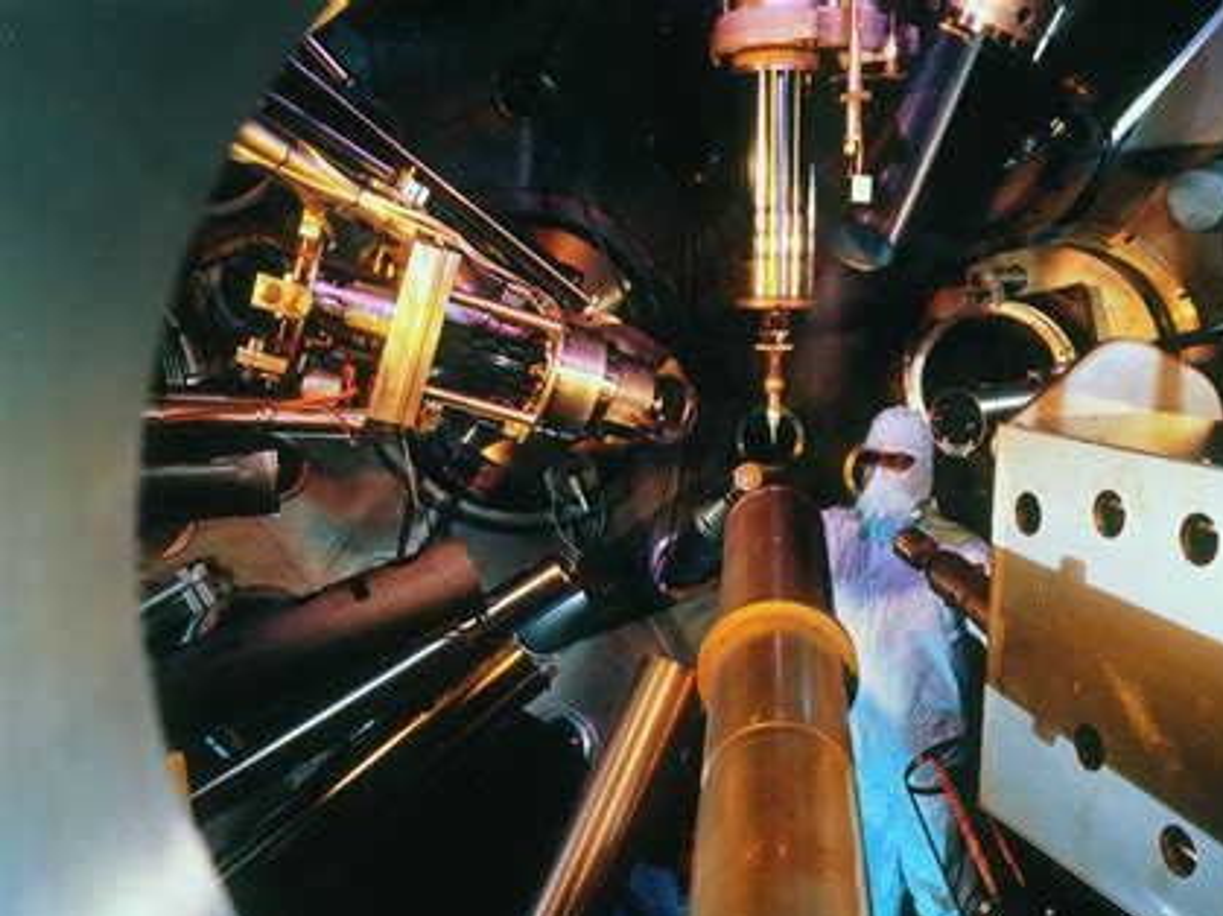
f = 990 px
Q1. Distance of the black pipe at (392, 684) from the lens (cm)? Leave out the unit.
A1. 230

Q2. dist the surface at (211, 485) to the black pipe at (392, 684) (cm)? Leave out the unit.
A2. 61

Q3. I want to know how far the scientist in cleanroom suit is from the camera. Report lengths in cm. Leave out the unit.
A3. 269

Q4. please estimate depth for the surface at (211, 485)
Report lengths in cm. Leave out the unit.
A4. 225

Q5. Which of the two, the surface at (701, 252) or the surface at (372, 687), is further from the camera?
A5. surface at (701, 252)

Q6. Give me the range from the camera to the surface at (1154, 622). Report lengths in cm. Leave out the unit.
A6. 126

